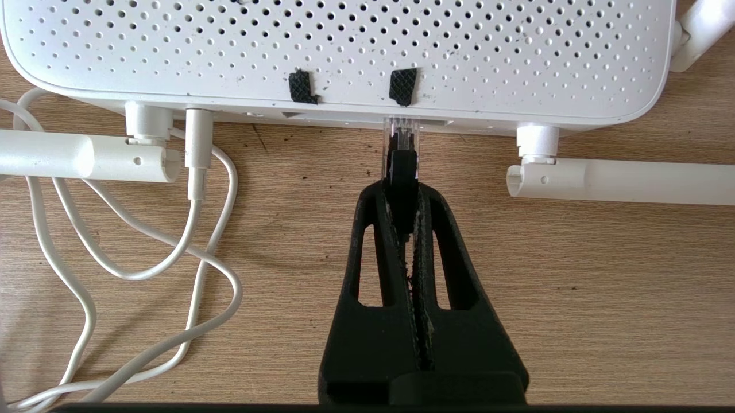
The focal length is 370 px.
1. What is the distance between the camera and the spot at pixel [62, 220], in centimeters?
14.1 cm
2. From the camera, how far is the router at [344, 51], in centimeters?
10.6 cm
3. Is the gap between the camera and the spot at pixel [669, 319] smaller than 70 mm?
No
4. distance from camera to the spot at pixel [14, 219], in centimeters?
14.0 cm
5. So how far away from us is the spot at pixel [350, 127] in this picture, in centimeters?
14.3 cm
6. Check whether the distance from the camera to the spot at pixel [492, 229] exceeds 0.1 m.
Yes
